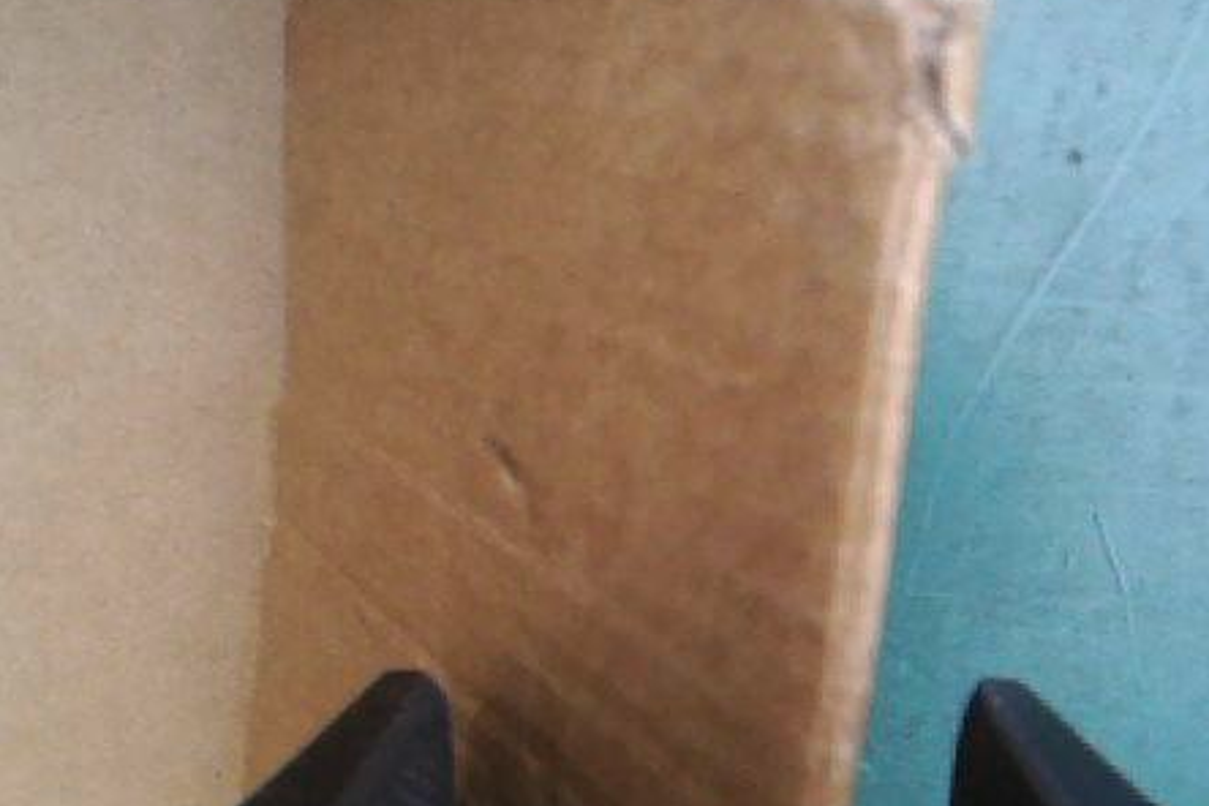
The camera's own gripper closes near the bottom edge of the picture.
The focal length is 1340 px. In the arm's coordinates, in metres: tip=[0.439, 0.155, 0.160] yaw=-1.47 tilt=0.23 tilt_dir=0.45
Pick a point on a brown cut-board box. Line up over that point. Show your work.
Brown cut-board box: pixel (627, 88)
Where the gripper would land: (703, 771)
Gap right in the image ≈ -0.007 m
Gap up in the image ≈ 0.060 m
Image right, in the arm's axes = (cos(yaw), sin(yaw)) = (cos(-1.47), sin(-1.47)) = (0.101, -0.995)
Image up, in the arm's axes = (-sin(yaw), cos(yaw)) = (0.995, 0.101)
Move = gap right × image right + gap up × image up = -0.007 × (0.101, -0.995) + 0.060 × (0.995, 0.101) = (0.059, 0.013) m
Goal = tip + move = (0.439, 0.155) + (0.059, 0.013) = (0.498, 0.168) m
Distance to move = √(0.059² + 0.013²) = 0.060 m
Lined up to begin with (within 0.02 m)? 0.060 ≥ 0.02, so no
